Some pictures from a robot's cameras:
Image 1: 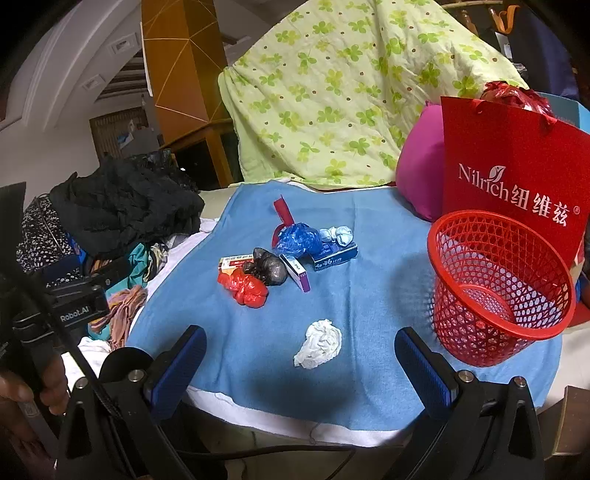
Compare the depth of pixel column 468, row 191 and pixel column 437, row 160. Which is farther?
My answer is pixel column 437, row 160.

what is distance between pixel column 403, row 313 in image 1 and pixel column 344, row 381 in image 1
Somewhere around 5.8in.

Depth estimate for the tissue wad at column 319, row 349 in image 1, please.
11.3in or so.

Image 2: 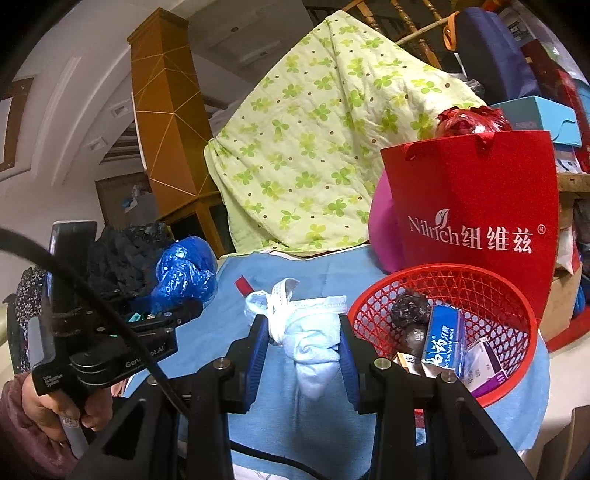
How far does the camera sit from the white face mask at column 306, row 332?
That's 4.4in.

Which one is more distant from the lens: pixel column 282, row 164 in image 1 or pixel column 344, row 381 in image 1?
I'd go with pixel column 282, row 164 in image 1.

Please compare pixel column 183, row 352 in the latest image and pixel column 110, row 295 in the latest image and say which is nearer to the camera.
Pixel column 110, row 295 in the latest image is in front.

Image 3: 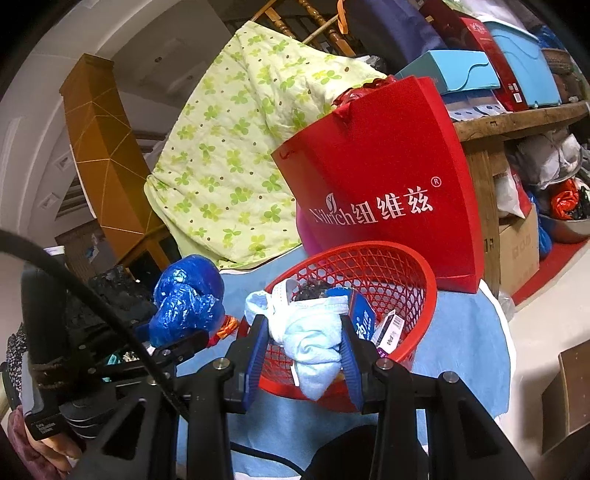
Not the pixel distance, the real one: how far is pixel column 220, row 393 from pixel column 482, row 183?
24.4in

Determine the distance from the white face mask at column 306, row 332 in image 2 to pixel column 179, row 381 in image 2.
Roughly 2.7in.

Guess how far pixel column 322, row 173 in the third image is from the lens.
About 12.8in.

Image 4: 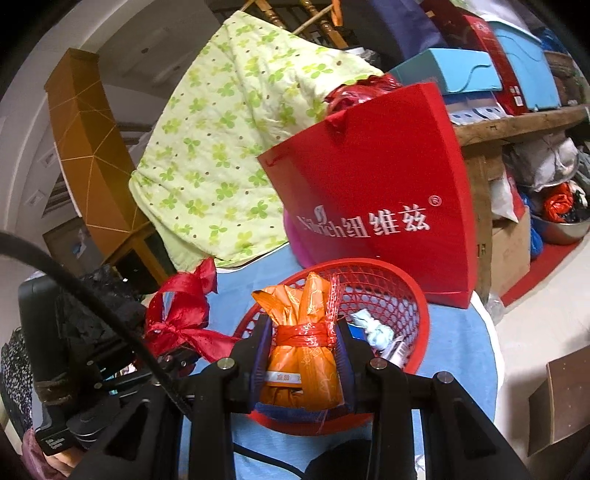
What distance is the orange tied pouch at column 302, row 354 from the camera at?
I'd say 4.0in.

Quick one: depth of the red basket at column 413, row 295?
The red basket at column 413, row 295 sits about 8.5in away.

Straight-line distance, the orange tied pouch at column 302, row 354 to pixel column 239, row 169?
Around 45.7in.

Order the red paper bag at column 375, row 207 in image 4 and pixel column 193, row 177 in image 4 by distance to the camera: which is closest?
I'd say the red paper bag at column 375, row 207 in image 4.

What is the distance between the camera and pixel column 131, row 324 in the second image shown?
I'd estimate 5.3in.

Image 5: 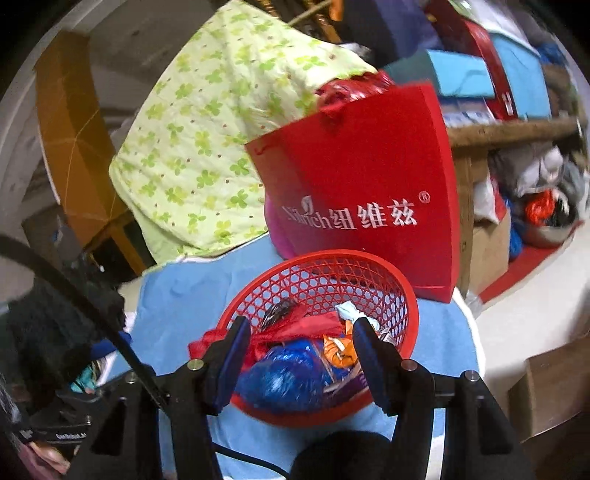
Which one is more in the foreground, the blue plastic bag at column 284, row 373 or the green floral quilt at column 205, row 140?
The blue plastic bag is nearer the lens.

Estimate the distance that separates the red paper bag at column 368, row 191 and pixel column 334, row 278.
approx 5.6in

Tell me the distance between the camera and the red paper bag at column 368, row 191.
10.5in or so.

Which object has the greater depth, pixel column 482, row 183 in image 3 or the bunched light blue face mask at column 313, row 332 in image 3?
The farther one is pixel column 482, row 183 in image 3.

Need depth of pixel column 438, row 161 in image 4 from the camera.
The camera is 7.5in from pixel column 438, row 161 in image 4.

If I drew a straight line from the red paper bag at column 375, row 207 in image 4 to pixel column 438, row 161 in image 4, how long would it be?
Around 4.1in.

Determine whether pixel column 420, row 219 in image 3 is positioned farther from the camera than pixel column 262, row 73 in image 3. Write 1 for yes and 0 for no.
0

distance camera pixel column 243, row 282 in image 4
Pixel column 243, row 282 in image 4 sits about 31.5in away.

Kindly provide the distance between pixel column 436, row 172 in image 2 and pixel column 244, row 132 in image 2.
roughly 48.9in

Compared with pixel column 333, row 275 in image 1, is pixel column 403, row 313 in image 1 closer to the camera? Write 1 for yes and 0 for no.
1

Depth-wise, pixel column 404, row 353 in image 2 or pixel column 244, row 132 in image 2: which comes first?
Pixel column 404, row 353 in image 2, by the look of it.

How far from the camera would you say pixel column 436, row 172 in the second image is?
About 10.9in from the camera.

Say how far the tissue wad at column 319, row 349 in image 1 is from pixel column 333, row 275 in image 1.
Estimated: 7.2in.

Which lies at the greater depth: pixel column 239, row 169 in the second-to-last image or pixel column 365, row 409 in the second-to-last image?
The farther one is pixel column 239, row 169 in the second-to-last image.

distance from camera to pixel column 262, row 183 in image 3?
The camera is 45.5in from pixel column 262, row 183 in image 3.

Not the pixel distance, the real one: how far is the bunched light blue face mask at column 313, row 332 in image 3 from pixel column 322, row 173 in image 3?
Estimated: 10.8in.

